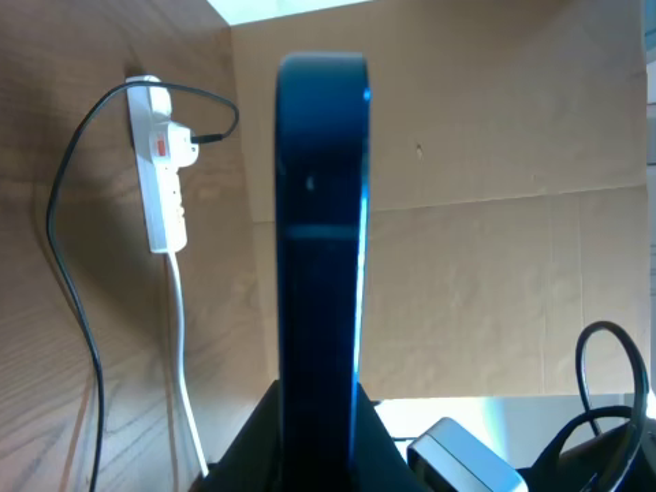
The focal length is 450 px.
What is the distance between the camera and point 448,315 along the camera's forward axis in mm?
926

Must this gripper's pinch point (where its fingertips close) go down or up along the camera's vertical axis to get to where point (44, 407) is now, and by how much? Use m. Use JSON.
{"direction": "down", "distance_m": 0.095}

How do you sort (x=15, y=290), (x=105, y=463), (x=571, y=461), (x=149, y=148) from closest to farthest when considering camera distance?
1. (x=571, y=461)
2. (x=15, y=290)
3. (x=105, y=463)
4. (x=149, y=148)

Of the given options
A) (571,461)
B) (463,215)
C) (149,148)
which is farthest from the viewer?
(463,215)

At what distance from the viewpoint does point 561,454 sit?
24.4 centimetres

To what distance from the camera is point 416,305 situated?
93.6 cm

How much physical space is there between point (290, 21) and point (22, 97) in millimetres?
663

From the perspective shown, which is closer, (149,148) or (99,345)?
(99,345)

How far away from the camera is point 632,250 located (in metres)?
0.843

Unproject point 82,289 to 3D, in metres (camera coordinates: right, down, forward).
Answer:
(-0.226, 0.040, 0.405)

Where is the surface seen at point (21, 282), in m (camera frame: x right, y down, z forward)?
(-0.235, 0.028, 0.334)

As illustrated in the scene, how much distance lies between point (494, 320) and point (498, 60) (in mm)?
508

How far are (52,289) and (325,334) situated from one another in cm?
38.7

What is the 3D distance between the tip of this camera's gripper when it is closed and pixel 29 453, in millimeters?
345

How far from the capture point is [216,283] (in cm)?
73.8

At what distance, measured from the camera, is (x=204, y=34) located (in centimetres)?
77.4

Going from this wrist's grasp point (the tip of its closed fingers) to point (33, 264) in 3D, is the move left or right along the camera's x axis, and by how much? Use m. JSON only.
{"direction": "left", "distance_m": 0.232}

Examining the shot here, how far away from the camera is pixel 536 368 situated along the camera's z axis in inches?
35.68

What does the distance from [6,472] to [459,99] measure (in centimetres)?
85.8

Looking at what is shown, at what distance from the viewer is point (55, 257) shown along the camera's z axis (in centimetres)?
37.2

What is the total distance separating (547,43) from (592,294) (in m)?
0.485

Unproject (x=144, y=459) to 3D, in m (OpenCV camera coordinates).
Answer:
(-0.201, 0.234, 0.479)

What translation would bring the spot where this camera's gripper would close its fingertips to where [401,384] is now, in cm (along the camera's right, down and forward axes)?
(16.2, 26.9, 87.5)

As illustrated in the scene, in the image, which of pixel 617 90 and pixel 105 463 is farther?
pixel 617 90

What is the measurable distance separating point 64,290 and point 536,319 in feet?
2.731

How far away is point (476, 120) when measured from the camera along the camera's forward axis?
2.825 ft

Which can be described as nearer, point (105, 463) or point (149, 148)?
point (105, 463)
